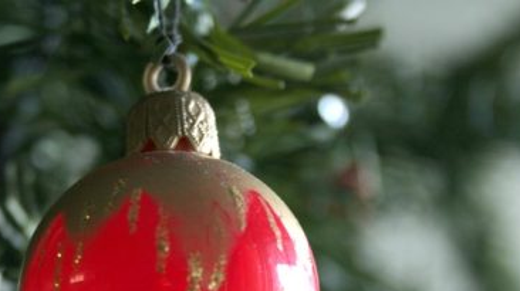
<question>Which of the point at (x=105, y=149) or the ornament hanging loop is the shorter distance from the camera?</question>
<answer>the ornament hanging loop</answer>
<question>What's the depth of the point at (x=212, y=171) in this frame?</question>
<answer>about 29.6 cm</answer>
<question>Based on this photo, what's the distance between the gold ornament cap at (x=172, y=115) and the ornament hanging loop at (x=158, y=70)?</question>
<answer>about 1.7 cm</answer>
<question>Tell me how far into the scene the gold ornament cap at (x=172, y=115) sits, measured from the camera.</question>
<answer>about 31.1 cm</answer>
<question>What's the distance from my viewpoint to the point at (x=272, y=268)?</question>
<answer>about 28.5 cm</answer>
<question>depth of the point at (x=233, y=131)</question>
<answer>about 38.4 cm</answer>
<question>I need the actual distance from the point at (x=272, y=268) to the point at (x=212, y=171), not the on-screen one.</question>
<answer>about 2.3 cm</answer>
